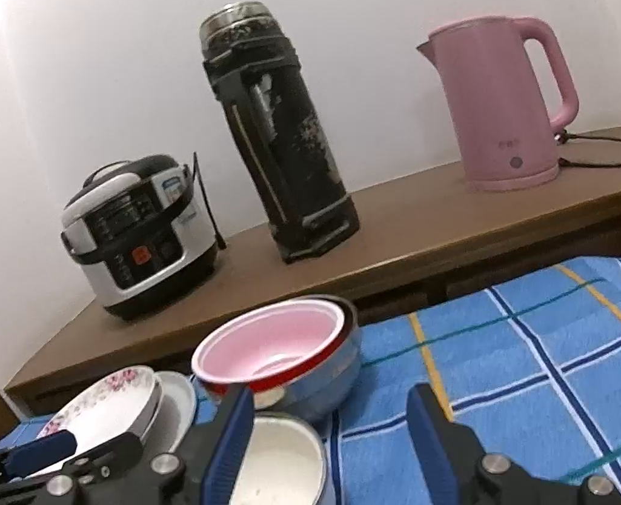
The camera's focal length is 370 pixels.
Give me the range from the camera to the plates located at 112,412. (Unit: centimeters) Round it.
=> The plates located at 112,412 appear at a camera distance of 33 centimetres.
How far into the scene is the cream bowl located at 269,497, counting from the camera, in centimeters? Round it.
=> The distance from the camera to the cream bowl located at 269,497 is 20 centimetres.
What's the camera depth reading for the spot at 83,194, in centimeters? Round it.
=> The camera is separated from the spot at 83,194 by 43 centimetres.
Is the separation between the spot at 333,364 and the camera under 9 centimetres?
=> no
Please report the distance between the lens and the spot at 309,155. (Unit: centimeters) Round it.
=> Judging by eye, the spot at 309,155 is 43 centimetres from the camera.
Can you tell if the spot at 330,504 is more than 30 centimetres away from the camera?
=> no
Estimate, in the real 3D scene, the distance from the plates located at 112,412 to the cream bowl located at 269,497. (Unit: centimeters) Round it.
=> The distance separating the plates located at 112,412 and the cream bowl located at 269,497 is roughly 23 centimetres.
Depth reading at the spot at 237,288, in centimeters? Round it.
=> The range from the camera to the spot at 237,288 is 44 centimetres.
